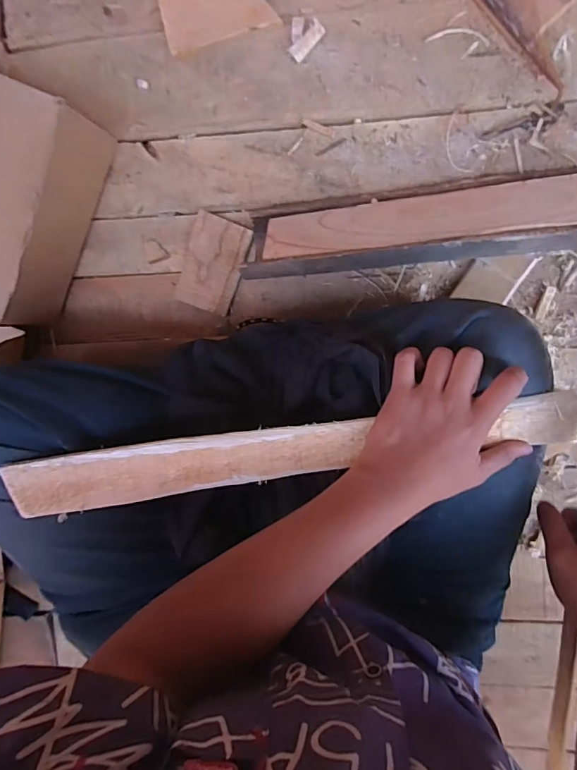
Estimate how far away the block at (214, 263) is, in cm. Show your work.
Edges: (226, 218), (197, 308)
True size: about 12.0 cm
Apparent size = sqrt((226 - 197)^2 + (308 - 218)^2) = 95 px
Focal length: about 460 px
Distance from the camera = focal length * true size / apparent size = 460 * 12.0 / 95 = 58.1 cm
